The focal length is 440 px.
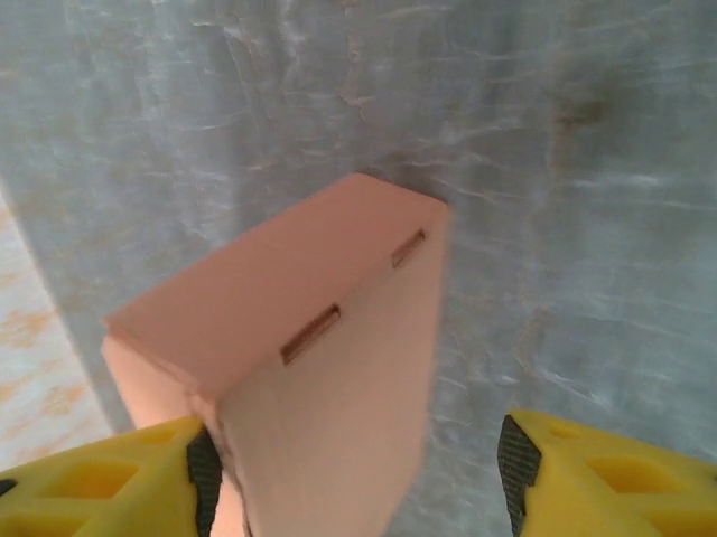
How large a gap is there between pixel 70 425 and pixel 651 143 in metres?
0.754

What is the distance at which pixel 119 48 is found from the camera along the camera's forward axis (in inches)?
8.31

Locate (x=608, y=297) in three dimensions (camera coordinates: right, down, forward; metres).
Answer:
(0.074, 0.010, 0.132)

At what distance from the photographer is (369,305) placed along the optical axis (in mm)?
119

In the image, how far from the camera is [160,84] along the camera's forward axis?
0.205 meters

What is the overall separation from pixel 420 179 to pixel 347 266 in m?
0.051

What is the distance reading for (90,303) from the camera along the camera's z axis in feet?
1.412

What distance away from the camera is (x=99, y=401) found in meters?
0.628

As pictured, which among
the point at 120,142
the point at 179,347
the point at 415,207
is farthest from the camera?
the point at 120,142

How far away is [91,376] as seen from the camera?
580mm

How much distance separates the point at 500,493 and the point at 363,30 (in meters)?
0.205

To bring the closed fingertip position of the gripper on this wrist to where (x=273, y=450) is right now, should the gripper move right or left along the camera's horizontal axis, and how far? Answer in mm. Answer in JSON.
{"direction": "left", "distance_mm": 21}

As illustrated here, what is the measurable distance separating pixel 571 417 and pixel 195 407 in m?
0.137

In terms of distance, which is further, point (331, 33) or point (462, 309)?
point (462, 309)

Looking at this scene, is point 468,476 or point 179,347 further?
point 468,476

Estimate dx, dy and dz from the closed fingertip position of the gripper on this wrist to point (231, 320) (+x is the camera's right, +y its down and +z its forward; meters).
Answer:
(-0.030, -0.023, 0.006)

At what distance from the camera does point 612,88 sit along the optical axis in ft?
0.350

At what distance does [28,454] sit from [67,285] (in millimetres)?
310

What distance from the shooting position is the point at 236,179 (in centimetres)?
20.7

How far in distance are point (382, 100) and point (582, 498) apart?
0.404 ft

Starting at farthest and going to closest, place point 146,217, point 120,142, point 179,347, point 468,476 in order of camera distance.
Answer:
point 146,217, point 120,142, point 468,476, point 179,347

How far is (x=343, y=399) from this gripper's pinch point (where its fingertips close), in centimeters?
3.1

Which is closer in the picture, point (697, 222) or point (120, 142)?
point (697, 222)

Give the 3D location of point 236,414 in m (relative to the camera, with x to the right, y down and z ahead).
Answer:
(-0.025, 0.030, 0.087)

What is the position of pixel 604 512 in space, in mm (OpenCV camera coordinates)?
(31, 32, 55)

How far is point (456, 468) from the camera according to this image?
21.6 centimetres

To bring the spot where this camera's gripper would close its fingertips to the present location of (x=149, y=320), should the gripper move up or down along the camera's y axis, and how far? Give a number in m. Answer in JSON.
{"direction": "up", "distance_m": 0.022}
